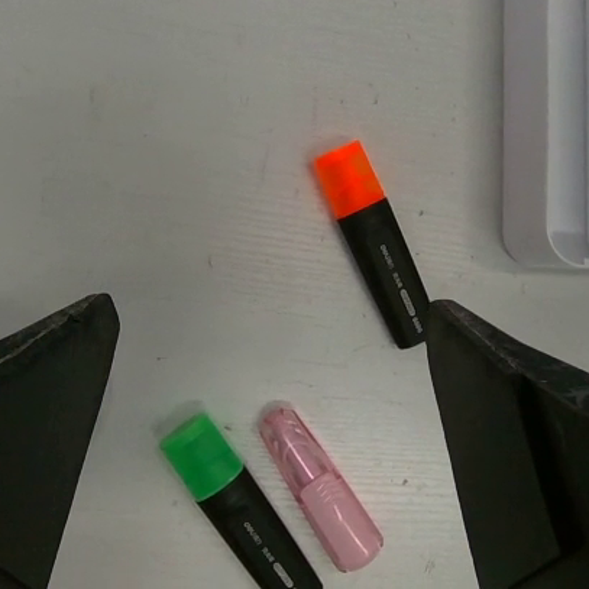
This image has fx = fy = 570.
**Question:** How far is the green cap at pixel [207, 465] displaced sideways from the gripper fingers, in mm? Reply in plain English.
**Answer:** Relative to the jaws, the side-to-side position of the green cap at pixel [207, 465] is 32 millimetres to the left.

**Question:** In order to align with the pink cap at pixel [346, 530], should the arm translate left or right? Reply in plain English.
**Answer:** Measured against the claw, the pink cap at pixel [346, 530] lies right.

